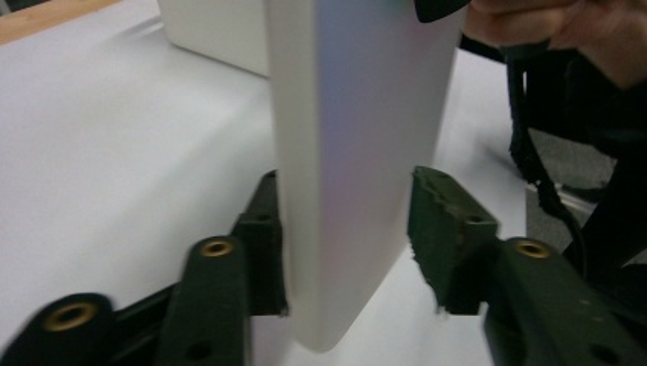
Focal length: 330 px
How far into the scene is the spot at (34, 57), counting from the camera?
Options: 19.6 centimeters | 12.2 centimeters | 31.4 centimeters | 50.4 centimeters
31.4 centimeters
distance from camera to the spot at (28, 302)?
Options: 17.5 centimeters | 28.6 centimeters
17.5 centimeters
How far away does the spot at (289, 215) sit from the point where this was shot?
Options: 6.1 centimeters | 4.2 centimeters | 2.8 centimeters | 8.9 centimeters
8.9 centimeters
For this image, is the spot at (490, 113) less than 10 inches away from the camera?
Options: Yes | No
No
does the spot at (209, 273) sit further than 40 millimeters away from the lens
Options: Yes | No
Yes
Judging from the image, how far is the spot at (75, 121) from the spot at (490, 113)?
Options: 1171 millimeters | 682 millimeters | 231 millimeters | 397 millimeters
397 millimeters
